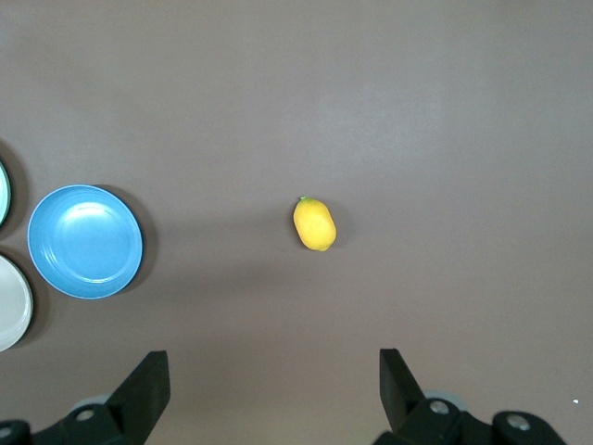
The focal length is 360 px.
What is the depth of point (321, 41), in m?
0.556
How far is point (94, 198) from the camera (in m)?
0.596
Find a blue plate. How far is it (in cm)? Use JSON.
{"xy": [85, 236], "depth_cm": 60.8}
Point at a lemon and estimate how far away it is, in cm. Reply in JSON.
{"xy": [313, 222], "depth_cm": 55.2}
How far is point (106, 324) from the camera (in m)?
0.645
